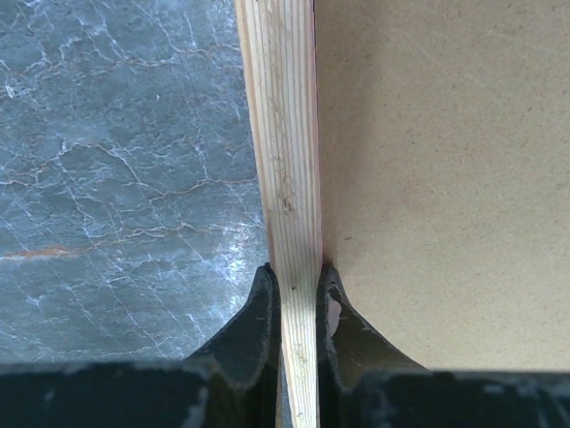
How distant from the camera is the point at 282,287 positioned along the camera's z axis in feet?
0.40

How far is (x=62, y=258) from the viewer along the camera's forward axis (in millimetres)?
175

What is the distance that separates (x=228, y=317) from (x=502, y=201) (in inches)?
4.54

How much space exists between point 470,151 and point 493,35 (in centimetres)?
3.2

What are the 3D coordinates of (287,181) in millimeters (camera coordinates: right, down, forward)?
(1, -9, 119)

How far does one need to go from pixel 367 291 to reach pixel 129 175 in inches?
3.69

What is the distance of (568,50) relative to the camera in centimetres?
10.6

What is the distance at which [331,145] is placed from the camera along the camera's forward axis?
5.13 inches

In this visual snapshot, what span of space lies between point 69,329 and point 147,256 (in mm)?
68

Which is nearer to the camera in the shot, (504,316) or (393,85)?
(393,85)

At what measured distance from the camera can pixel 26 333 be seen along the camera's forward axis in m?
0.21

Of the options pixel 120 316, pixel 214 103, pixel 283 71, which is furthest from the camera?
pixel 120 316

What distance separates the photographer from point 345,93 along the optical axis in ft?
0.39

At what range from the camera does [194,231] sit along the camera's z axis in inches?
6.24

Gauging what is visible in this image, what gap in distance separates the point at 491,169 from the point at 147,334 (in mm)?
157

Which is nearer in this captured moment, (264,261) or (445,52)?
(445,52)

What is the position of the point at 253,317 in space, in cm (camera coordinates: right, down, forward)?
(-0.7, 2.3, 9.9)

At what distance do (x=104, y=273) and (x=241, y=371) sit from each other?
0.13 meters

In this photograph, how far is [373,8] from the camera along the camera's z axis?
106 millimetres

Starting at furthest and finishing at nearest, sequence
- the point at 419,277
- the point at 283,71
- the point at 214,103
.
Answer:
the point at 419,277
the point at 214,103
the point at 283,71

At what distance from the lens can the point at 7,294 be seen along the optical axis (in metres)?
0.19

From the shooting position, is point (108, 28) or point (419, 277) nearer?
point (108, 28)

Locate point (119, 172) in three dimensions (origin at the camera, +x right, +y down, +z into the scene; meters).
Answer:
(-0.053, -0.013, 0.146)
